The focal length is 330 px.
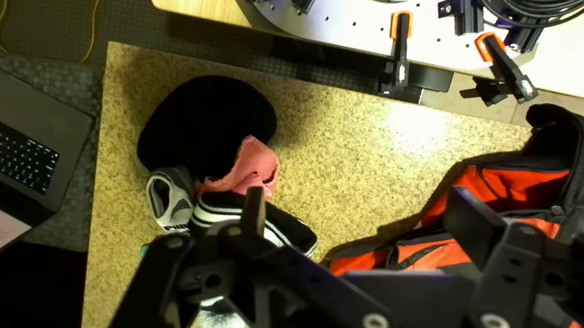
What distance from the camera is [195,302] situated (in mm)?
111

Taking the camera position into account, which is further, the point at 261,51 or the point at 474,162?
the point at 261,51

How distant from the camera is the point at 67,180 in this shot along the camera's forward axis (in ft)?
2.569

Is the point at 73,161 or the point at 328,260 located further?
the point at 73,161

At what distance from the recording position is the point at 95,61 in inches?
54.44

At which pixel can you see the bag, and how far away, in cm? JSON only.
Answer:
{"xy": [433, 255], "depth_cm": 47.8}

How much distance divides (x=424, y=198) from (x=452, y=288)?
0.445 m

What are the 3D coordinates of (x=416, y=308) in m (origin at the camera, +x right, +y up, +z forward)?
(0.031, -0.036, 0.084)

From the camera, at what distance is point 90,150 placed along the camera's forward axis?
0.777 meters

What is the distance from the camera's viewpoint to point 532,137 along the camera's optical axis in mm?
472

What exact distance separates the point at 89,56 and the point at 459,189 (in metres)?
1.604

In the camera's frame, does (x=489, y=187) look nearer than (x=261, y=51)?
Yes

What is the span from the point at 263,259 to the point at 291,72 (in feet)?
4.115

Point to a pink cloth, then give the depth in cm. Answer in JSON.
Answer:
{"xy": [255, 169], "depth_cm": 50.2}

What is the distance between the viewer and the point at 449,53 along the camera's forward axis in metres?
0.466

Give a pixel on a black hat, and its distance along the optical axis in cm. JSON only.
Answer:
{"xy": [205, 123], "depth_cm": 44.7}

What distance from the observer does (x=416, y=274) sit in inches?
3.83

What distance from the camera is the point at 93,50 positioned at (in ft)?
4.513

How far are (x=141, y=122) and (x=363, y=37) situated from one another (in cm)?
37.2

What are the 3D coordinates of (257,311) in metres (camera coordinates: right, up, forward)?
(-0.011, -0.044, 0.099)
